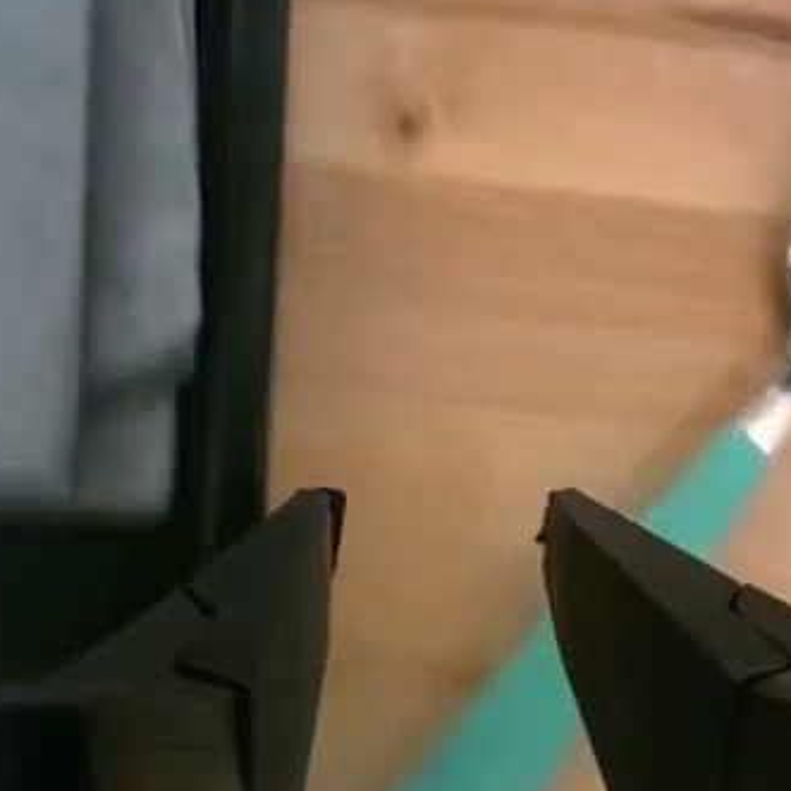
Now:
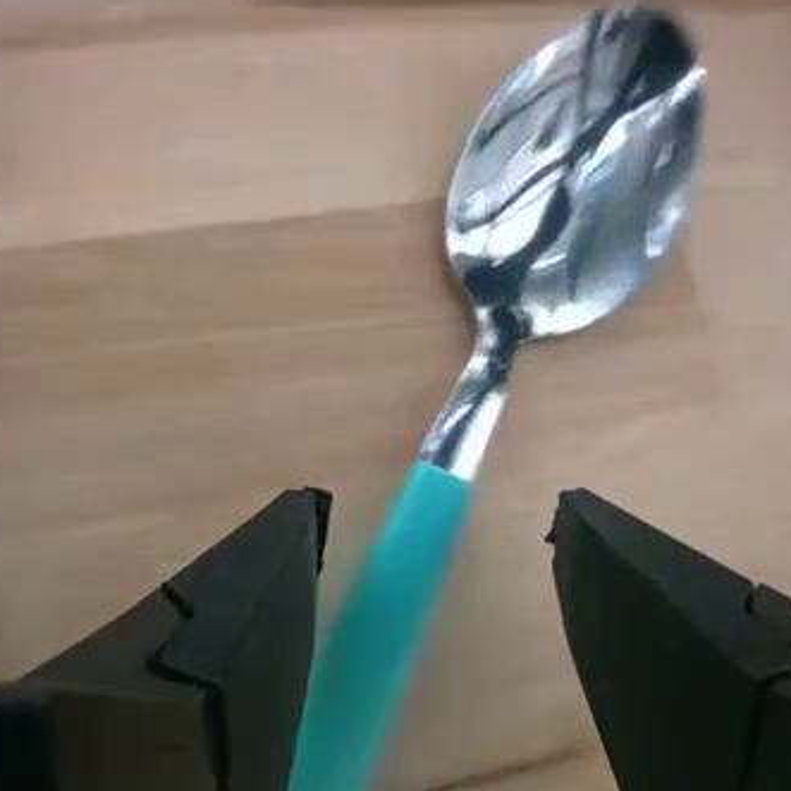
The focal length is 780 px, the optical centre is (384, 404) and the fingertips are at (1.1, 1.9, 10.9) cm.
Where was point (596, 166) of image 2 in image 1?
out of view
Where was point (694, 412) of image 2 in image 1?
out of view
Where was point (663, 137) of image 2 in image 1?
out of view
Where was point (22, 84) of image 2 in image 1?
[477, 45]
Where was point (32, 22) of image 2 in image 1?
out of view
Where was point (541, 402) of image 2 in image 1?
out of view
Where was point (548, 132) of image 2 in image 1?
out of view
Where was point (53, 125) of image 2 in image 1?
[493, 84]
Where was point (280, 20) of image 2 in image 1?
[685, 33]
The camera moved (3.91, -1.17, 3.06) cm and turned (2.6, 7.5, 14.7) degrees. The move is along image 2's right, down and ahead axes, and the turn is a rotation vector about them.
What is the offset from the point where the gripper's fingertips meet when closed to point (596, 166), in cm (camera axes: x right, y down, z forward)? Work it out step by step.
Match in image 1: out of view, so can't triangulate
Estimated depth ≈ 13.3 cm
Right of the camera = (x − centre x) × depth ÷ focal length = (596 − 384) × 13.3 ÷ 780 = 3.6 cm
Down from the camera = (y − centre y) × depth ÷ focal length = (166 − 404) × 13.3 ÷ 780 = -4.1 cm
From the fingertips = (right, down, depth) − fingertips = (3.6, -4.1, 13.3) − (1.1, 1.9, 10.9) = (2.5, -6.0, 2.4) cm
Would closing now pinch that exact spot? no
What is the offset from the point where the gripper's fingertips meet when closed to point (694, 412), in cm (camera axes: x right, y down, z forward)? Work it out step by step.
Match in image 1: out of view, so can't triangulate
Estimated depth ≈ 14.4 cm
Right of the camera = (x − centre x) × depth ÷ focal length = (694 − 384) × 14.4 ÷ 780 = 5.7 cm
Down from the camera = (y − centre y) × depth ÷ focal length = (412 − 404) × 14.4 ÷ 780 = 0.1 cm
From the fingertips = (right, down, depth) − fingertips = (5.7, 0.1, 14.4) − (1.1, 1.9, 10.9) = (4.6, -1.8, 3.5) cm
Would closing now pinch that exact spot? no
